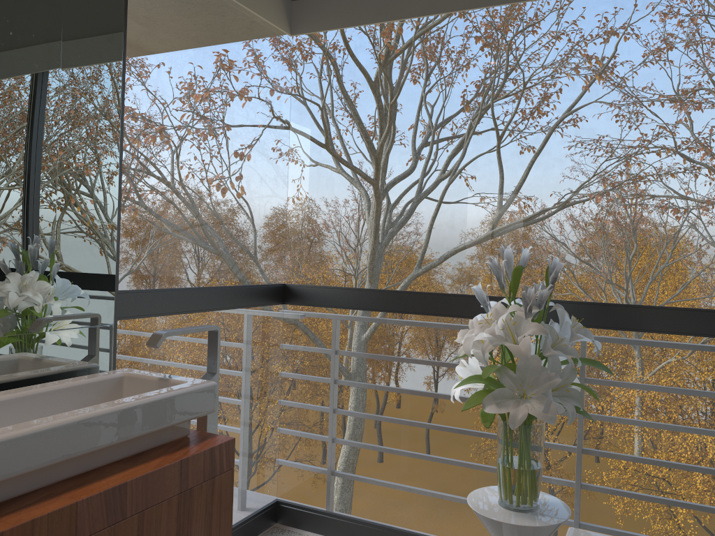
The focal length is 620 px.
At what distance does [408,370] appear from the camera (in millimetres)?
4675

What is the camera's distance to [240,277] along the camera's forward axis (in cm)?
1483

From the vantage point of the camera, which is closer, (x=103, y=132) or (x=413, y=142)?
(x=103, y=132)

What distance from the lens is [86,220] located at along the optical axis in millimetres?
1788

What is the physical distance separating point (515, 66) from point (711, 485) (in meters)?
22.1

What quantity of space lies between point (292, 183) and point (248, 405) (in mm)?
3009

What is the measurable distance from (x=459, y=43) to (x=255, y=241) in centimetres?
1071

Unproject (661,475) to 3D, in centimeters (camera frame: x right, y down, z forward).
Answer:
(1344, 946, 2737)

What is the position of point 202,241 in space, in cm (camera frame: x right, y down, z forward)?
(-367, -49, 1463)

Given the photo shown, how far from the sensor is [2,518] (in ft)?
3.75

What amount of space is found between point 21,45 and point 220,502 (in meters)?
1.29

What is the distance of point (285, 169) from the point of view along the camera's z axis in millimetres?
5404

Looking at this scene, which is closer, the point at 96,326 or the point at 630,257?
the point at 96,326

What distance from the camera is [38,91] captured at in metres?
1.62

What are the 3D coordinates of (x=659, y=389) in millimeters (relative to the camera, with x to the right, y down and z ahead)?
(2480, 1051, 5085)

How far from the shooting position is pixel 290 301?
2.77 metres

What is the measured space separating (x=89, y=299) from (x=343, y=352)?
5482 mm

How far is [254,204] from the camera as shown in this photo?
5149 mm

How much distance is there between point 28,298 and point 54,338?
15cm

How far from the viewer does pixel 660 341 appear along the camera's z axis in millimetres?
5230

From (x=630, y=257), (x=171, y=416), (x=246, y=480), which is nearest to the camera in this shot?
(x=171, y=416)

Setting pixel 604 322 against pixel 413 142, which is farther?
pixel 413 142

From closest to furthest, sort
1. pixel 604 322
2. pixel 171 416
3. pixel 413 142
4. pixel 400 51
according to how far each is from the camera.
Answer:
pixel 171 416
pixel 604 322
pixel 400 51
pixel 413 142
